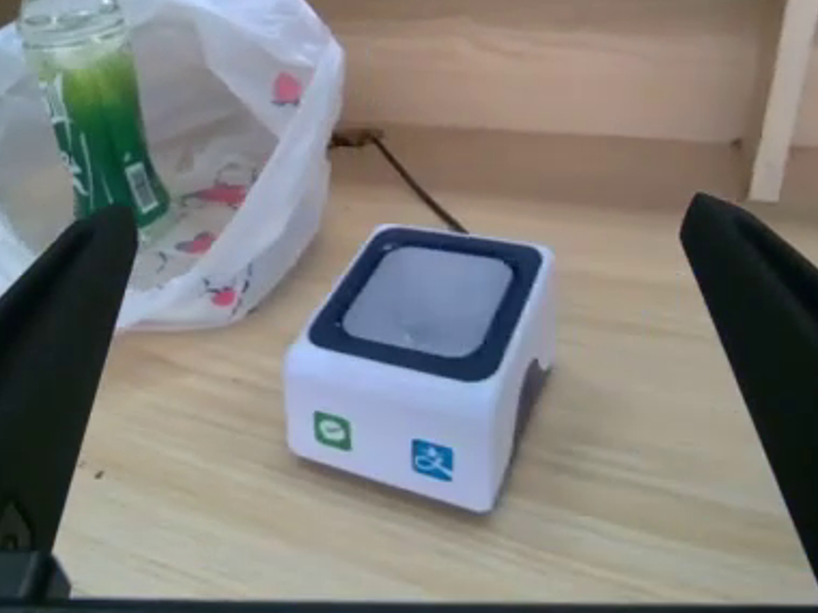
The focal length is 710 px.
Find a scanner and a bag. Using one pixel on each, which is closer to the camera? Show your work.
Scanner: at (420, 368), depth ≈ 28.3 cm
Bag: at (235, 143), depth ≈ 61.4 cm
Depths: 28.3 < 61.4
Closer: scanner
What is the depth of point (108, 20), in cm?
44.8
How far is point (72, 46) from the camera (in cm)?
43.6
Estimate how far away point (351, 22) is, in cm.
64.3
